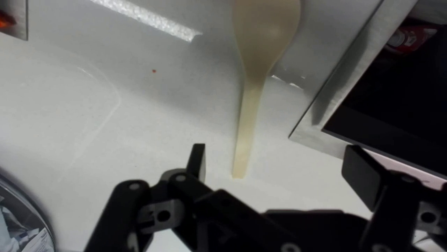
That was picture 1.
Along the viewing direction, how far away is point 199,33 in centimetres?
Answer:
15.6
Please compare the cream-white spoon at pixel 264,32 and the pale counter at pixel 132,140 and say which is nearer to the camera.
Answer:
cream-white spoon
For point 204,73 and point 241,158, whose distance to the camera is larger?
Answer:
point 241,158
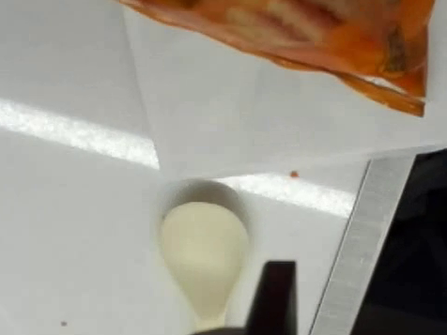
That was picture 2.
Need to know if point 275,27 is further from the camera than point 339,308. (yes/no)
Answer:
no
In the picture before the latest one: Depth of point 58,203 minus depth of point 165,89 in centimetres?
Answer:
6.3
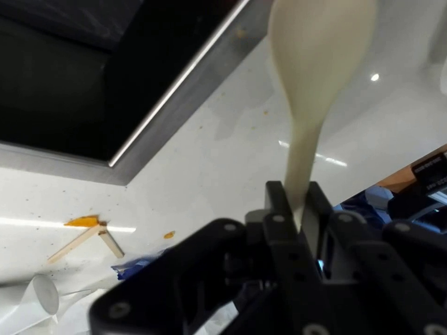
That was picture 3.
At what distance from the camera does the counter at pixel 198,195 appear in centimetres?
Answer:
24.0
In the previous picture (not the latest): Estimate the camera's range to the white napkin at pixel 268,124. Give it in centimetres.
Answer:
28.0
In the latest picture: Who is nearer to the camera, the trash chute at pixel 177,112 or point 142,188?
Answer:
trash chute at pixel 177,112
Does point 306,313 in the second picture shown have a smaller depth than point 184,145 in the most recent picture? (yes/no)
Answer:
no
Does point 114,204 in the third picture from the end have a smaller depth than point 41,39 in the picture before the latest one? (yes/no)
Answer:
yes
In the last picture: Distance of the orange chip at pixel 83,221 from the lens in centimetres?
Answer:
23.3
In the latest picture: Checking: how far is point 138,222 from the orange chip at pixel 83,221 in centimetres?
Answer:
3.9
